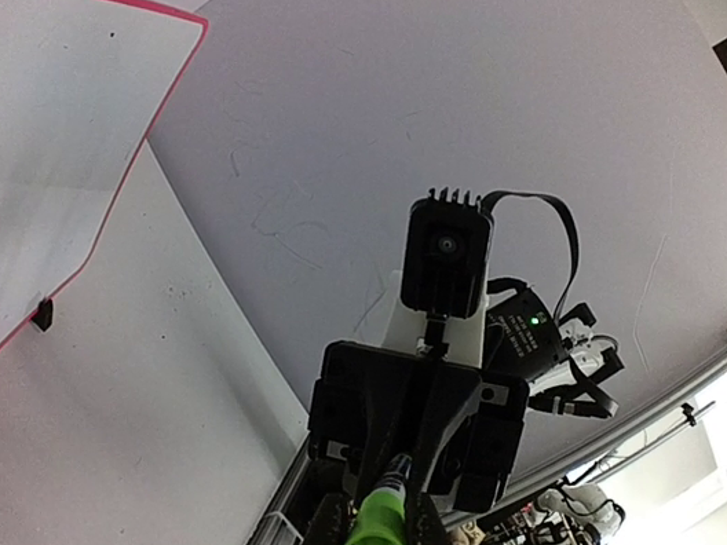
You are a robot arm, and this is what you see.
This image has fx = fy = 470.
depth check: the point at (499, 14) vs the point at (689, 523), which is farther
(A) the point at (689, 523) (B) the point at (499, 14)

A

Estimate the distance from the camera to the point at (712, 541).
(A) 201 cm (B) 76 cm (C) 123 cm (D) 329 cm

D

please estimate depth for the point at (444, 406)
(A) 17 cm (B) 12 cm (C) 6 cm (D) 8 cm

A

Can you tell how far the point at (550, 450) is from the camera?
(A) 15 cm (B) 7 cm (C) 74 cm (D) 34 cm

C

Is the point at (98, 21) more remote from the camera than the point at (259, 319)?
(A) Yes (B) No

B

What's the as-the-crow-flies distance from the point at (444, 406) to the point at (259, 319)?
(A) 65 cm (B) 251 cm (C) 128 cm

A

